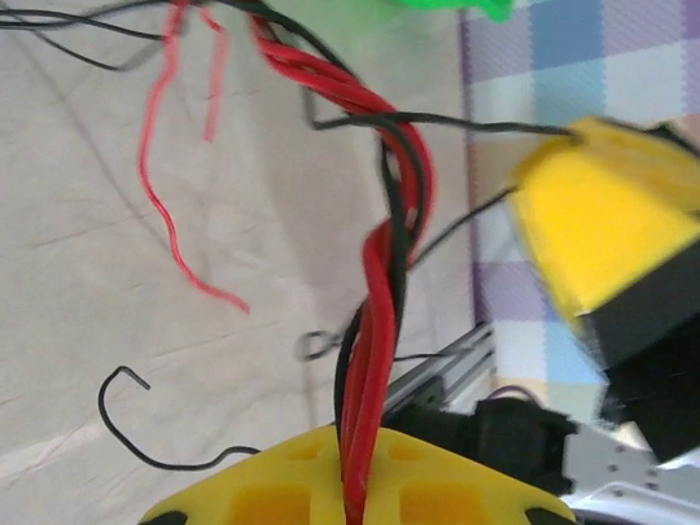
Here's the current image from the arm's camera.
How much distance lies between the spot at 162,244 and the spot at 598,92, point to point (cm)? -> Approximately 61.0 centimetres
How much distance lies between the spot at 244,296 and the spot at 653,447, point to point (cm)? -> Approximately 23.5 centimetres
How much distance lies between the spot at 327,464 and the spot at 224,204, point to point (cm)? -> Approximately 25.1 centimetres
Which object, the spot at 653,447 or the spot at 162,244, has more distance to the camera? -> The spot at 162,244
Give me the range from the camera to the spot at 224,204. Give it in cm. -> Approximately 30.6 centimetres
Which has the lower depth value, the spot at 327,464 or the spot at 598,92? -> The spot at 327,464
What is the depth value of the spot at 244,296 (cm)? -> Approximately 32.0 centimetres
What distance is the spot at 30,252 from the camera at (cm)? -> Approximately 21.1 centimetres
